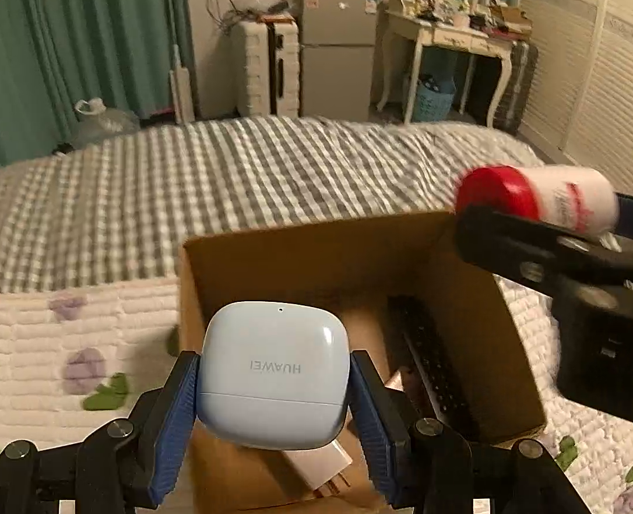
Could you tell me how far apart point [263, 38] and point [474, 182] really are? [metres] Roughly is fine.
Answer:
1.67 metres
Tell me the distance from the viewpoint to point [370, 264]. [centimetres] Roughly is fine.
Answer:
31 centimetres
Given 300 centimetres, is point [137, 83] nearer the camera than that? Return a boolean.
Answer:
true
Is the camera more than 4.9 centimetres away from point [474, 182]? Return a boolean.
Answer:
true
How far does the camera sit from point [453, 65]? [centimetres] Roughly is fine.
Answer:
205 centimetres
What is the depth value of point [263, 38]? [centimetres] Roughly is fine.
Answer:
142 centimetres
